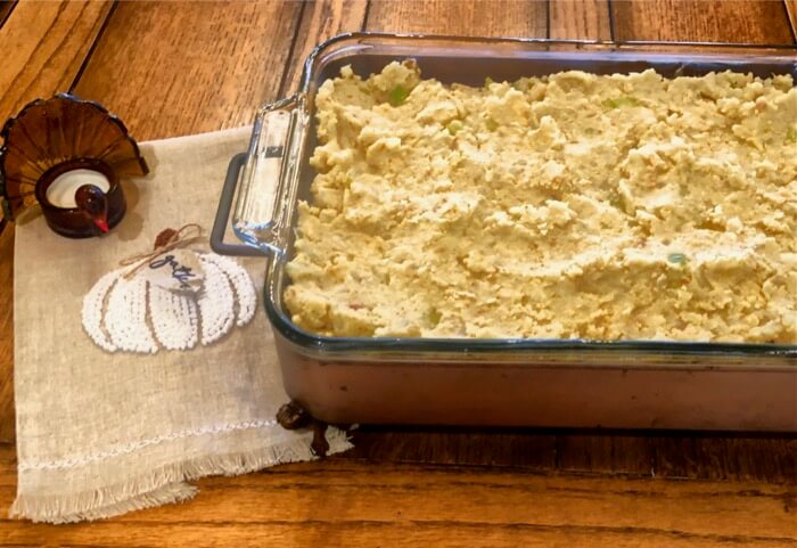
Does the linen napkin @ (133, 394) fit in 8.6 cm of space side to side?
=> No.
